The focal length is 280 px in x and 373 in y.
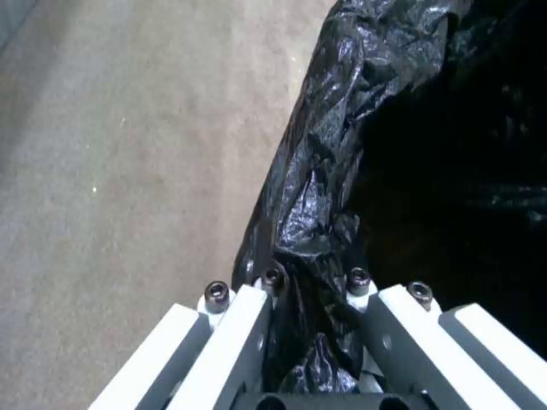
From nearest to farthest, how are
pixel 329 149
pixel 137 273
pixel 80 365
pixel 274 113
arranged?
pixel 329 149 < pixel 80 365 < pixel 137 273 < pixel 274 113

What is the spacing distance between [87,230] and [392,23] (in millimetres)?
446

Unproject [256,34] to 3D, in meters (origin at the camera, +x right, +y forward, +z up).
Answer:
(-0.043, 0.664, 0.311)

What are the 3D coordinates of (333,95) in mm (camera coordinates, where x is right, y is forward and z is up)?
(24, 115, 35)

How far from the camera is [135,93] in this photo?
1.697 ft

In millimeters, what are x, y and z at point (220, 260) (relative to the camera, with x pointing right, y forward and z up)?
(-87, 449, -63)

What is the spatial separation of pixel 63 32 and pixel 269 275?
634 millimetres

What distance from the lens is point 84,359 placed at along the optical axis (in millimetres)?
355

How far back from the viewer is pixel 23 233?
1.271 ft

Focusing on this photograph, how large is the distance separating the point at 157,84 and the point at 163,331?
538mm

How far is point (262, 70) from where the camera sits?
2.060 feet

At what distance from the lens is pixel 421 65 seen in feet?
0.42

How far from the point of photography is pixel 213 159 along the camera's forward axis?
512 mm

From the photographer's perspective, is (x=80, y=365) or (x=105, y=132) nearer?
(x=80, y=365)

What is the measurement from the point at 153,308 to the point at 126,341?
4.5 cm

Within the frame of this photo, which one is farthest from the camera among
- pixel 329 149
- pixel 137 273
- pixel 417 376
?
pixel 137 273

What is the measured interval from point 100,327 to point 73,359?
3.8 centimetres

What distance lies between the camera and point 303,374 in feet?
0.30

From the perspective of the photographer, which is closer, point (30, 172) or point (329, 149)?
point (329, 149)

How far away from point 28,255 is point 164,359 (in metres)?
0.44

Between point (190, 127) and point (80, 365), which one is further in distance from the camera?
point (190, 127)

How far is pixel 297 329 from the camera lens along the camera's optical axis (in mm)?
97

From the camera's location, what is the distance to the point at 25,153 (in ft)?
1.40
